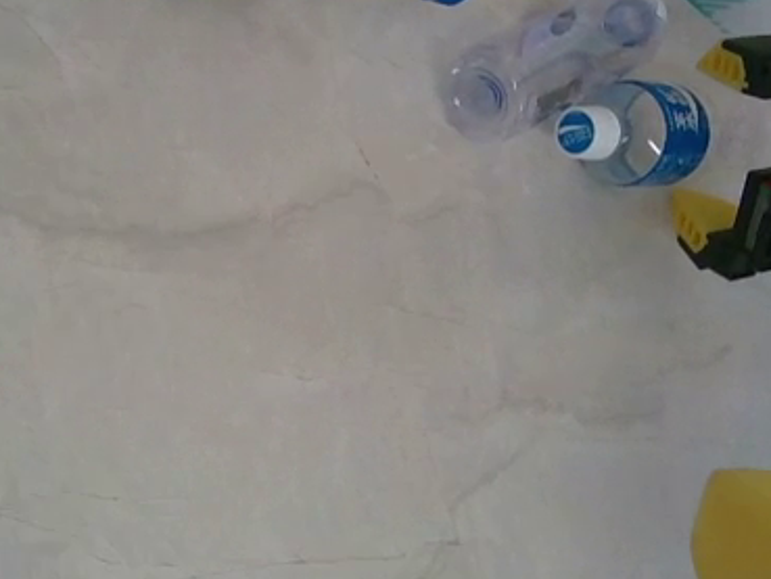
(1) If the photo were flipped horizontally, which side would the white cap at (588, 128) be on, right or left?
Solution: left
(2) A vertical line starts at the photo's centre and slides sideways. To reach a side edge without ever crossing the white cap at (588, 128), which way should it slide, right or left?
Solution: left
